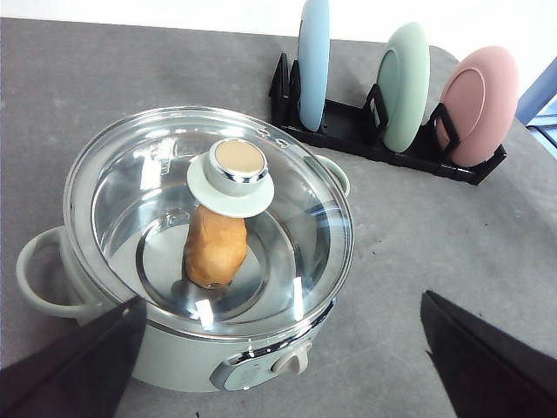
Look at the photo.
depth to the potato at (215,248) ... 0.35 meters
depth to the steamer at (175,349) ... 0.28 meters
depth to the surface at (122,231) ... 0.38 meters
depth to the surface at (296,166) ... 0.41 meters
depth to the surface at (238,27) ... 0.81 meters
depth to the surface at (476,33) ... 1.10 meters
